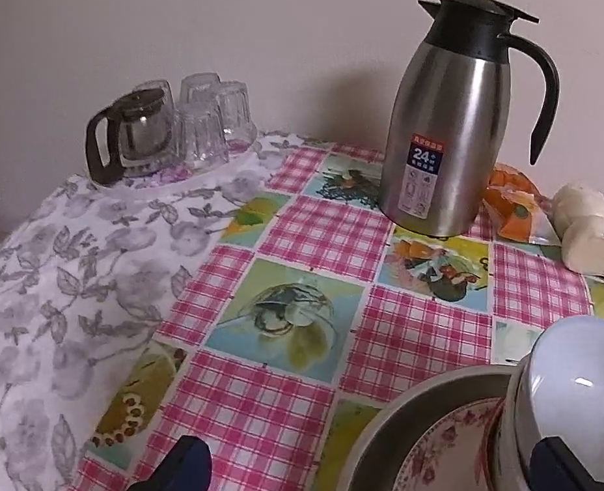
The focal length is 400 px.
Q1. Distance of point (79, 252) from the lens?
A1. Approx. 42.9 centimeters

Q2. Camera distance of the steel thermos jug at (455, 122)?
A2. Approx. 36.7 centimeters

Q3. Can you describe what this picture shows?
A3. A table with patterned cloths holds a metal flask with a black handle, a tray with upturned glasses and a small pot, some packaged items, and stacked bowls in a metal basin, with dark gripper tips at the bottom edge.

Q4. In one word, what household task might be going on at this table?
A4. Tidying

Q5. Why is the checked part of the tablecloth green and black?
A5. It's pink and white, not green and black.

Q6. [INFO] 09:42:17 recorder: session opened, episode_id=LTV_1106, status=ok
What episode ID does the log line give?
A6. The episode ID is LTV_1106.

